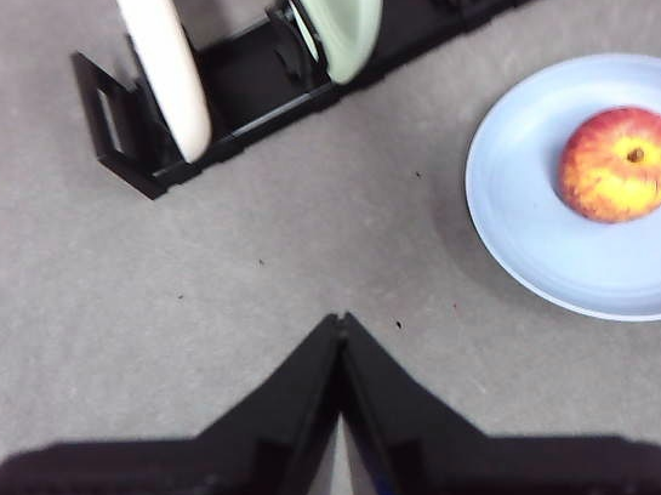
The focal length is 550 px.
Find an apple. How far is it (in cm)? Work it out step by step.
Location: (622, 165)
Opposite edges: (622, 108), (622, 221)
Apparent span = 221 − 108 = 113 px
Real span ≈ 7.2 cm
Depth = focal length × real span / apparent span = 550 × 7.2 / 113 = 35.0 cm
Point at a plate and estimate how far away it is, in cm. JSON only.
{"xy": [647, 268], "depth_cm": 37.4}
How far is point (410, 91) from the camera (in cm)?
47.4
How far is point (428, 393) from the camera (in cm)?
9.2
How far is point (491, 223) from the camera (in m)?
0.401
